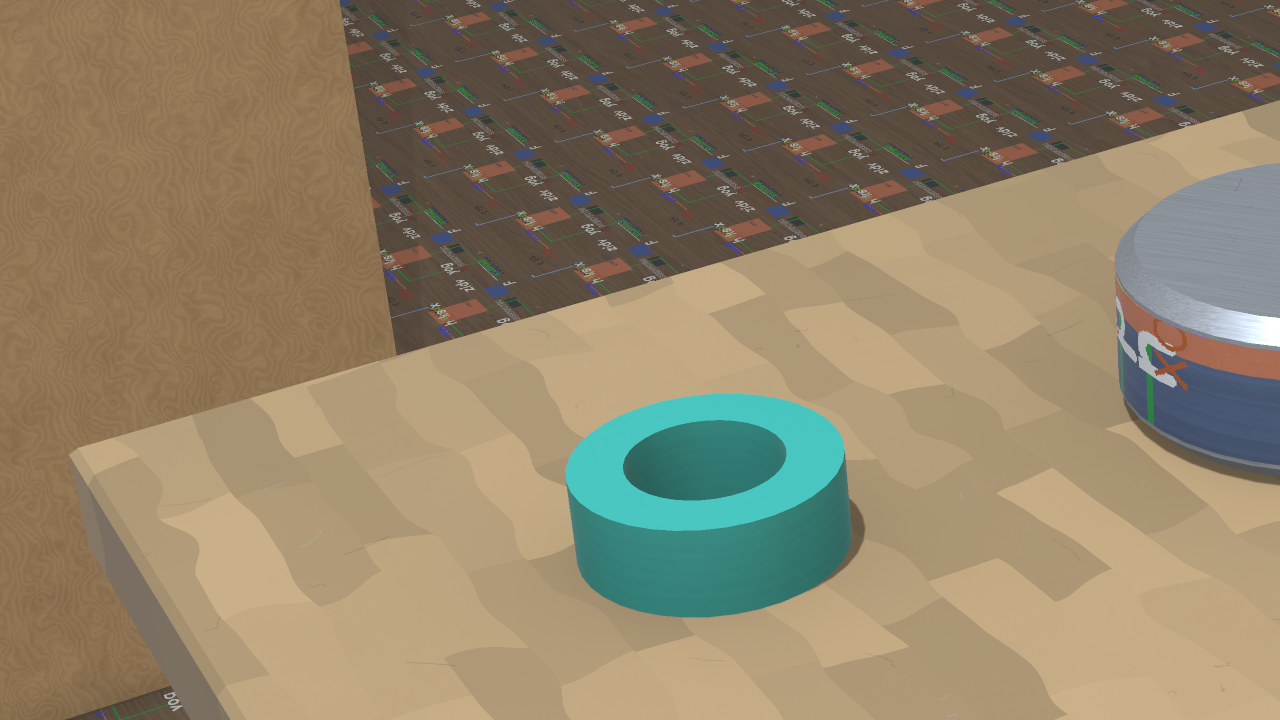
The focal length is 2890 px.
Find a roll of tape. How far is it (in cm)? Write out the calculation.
Location: (710, 537)
Edges: (571, 520), (847, 490)
Apparent size = sqrt((847 - 571)^2 + (520 - 490)^2) = 278 px
Real size ≈ 5.3 cm
Distance = focal length * real size / apparent size = 2890 * 5.3 / 278 = 55.1 cm
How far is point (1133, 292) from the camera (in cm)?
57.9
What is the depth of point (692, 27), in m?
3.518
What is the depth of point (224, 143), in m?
2.141
